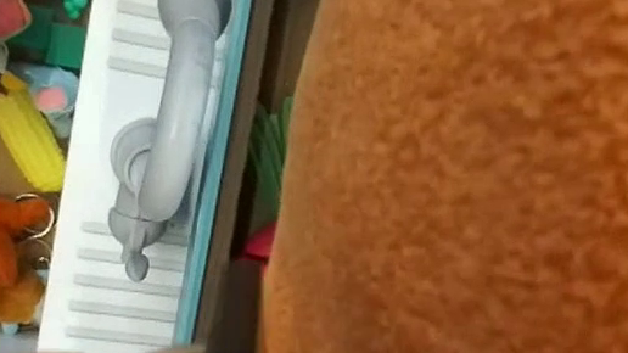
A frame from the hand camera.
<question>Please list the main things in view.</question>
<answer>Grey faucet, white ridged panel, orange-brown fuzzy surface, assorted colourful small items</answer>
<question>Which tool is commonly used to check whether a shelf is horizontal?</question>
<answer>A spirit level</answer>
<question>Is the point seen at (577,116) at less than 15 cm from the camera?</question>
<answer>yep</answer>
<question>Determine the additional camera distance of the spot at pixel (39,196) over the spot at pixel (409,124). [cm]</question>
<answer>50.4 cm</answer>
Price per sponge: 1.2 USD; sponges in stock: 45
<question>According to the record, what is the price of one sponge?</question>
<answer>The price of one sponge is 1.2 USD.</answer>
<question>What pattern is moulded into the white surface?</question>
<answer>The white surface bears rows of parallel raised bars.</answer>
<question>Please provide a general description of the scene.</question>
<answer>A grey faucet is set against a white, ridged panel with a blue edge. A fuzzy orange-brown surface fills much of the right side, while an assortment of small, brightly coloured items lies along the left.</answer>
